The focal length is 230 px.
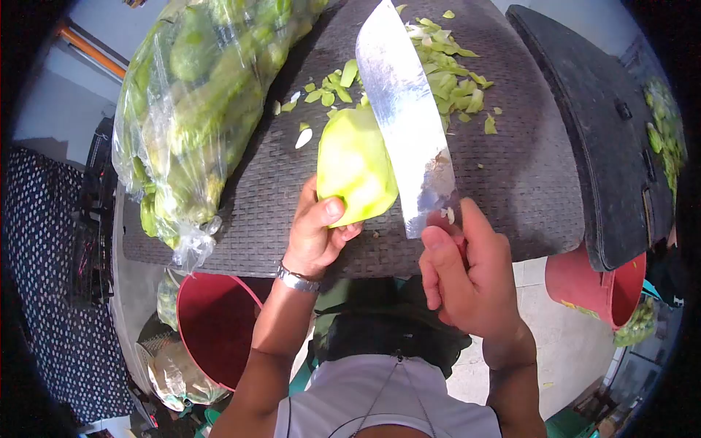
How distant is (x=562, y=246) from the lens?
261 millimetres

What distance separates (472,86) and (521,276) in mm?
995

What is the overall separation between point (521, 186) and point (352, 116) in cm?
30.8

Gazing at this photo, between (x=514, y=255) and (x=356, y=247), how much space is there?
0.838ft

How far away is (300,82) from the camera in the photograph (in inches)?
14.79

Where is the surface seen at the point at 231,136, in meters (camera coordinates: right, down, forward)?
(-0.177, -0.121, 0.290)

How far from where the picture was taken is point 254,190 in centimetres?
36.9

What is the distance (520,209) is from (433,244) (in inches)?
9.75

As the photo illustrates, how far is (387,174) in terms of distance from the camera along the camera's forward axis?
0.554 ft

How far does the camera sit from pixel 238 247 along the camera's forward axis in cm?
35.9

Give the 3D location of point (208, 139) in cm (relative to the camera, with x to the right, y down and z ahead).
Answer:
(-18.4, -10.2, 24.1)

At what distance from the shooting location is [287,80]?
0.38 m

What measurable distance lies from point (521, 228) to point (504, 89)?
0.26 m

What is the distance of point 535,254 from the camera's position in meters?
0.27

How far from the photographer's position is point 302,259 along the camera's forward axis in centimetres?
25.3

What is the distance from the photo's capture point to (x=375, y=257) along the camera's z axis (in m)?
0.32

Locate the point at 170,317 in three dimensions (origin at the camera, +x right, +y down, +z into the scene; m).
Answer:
(-1.005, 0.563, 0.875)

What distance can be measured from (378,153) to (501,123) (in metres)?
0.30
